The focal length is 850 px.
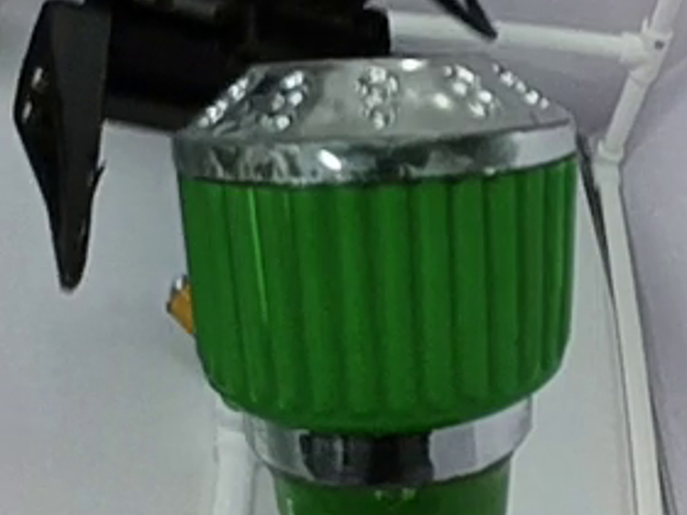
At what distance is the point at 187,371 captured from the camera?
0.605m

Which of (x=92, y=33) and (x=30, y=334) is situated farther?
(x=30, y=334)

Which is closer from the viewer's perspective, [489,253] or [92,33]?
[489,253]

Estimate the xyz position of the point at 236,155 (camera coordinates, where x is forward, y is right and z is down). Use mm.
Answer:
(67, -9, -8)

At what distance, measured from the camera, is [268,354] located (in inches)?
2.80

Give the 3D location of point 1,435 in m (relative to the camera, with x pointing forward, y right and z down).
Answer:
(0.512, -0.222, 0.117)

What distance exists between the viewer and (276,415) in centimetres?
7.2

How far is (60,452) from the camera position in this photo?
52.7 centimetres

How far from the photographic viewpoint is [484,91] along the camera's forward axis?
0.229ft

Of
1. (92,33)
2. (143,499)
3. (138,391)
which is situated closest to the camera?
(92,33)

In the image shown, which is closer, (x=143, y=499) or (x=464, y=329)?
(x=464, y=329)

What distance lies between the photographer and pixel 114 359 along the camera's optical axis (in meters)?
0.580

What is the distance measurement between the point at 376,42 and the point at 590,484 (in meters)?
0.592

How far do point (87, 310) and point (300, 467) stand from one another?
544mm

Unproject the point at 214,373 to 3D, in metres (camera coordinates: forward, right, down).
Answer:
(0.077, -0.012, 0.011)

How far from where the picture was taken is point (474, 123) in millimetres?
66

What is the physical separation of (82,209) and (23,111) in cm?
5.4

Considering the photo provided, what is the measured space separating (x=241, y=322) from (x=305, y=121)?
0.70 inches

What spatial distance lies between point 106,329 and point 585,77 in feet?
2.043

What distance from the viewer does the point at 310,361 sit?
0.069 meters

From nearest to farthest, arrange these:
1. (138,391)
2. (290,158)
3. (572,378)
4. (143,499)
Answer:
(290,158) < (143,499) < (138,391) < (572,378)

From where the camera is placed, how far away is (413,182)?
64 mm

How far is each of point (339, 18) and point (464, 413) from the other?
0.705 ft
